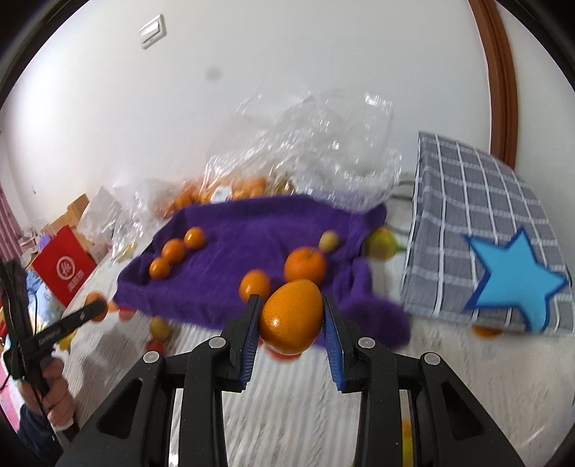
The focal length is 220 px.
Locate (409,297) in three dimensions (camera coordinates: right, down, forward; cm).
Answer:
(10.4, 4.7, 17.3)

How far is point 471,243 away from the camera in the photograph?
0.196m

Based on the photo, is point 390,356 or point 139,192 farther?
point 139,192

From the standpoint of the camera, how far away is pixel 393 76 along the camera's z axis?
32.1cm

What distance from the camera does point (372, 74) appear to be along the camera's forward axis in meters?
0.329

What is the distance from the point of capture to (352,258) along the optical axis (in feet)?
0.747

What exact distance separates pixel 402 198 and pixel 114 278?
1.788 feet

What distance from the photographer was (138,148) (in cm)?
51.8

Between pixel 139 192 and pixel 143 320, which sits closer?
pixel 143 320

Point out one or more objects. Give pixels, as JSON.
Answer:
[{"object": "blue star", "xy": [496, 259]}]

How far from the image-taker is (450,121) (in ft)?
1.121

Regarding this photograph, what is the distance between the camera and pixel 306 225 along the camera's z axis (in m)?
0.321

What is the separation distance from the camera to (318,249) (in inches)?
10.71

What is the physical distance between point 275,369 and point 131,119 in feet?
2.406

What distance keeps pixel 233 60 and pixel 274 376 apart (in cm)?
56.3

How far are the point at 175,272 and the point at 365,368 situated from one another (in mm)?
303

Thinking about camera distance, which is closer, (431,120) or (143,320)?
(143,320)

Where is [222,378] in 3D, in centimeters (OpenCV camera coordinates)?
(-2.4, 4.7, 6.4)
